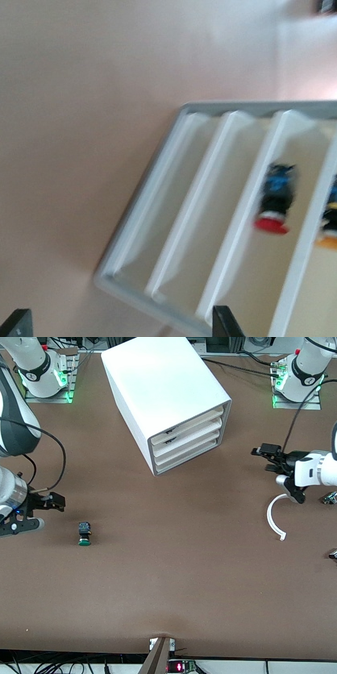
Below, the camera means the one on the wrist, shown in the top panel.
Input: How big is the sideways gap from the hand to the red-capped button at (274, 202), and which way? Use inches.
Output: 6.2 in to the right.
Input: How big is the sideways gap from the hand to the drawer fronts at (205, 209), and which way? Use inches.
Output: 3.3 in to the right.
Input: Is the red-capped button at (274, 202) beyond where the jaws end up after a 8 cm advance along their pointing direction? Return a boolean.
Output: True
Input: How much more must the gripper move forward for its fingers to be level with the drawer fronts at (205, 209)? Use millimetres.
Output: 218 mm.
